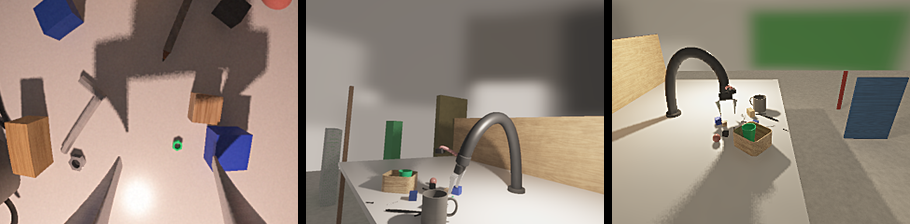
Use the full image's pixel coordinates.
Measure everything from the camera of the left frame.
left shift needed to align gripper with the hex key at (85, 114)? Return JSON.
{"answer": true}

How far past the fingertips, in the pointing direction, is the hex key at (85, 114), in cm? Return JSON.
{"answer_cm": 3.0}

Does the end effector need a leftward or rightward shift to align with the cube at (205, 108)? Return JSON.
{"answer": "right"}

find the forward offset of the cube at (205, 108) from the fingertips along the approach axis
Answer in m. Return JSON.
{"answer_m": 0.025}

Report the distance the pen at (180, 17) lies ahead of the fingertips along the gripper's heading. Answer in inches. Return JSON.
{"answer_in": 2.6}

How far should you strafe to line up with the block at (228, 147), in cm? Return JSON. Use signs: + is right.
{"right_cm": 5.5}

